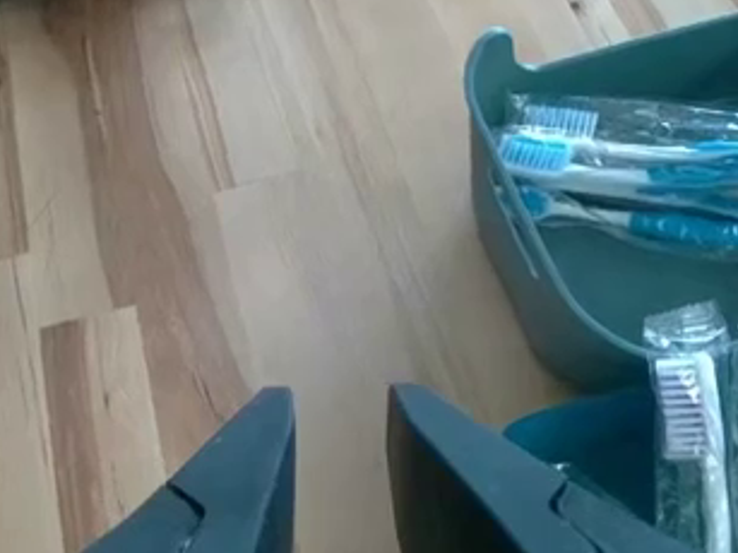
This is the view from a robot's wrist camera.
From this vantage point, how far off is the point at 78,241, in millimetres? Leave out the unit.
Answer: 347
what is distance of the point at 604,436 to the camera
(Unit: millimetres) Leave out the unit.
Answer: 266
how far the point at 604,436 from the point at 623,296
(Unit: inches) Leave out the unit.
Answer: 3.5
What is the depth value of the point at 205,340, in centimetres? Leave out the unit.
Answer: 32.7
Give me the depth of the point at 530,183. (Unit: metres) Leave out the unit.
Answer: 0.330
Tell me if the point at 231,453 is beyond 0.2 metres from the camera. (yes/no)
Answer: No
